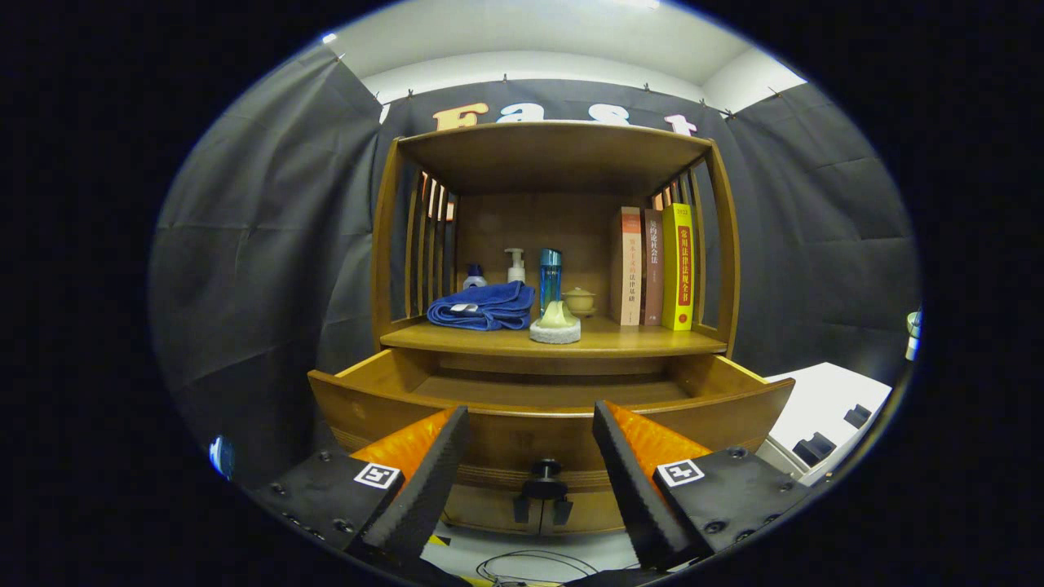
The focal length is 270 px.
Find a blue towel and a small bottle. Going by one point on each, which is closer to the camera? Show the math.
Blue towel: pixel (502, 300), depth: about 48.4 cm
Small bottle: pixel (549, 255), depth: about 62.7 cm
Depths: 48.4 < 62.7
Answer: blue towel
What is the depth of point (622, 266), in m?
0.515
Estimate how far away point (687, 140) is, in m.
0.313
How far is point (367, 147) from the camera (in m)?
0.915
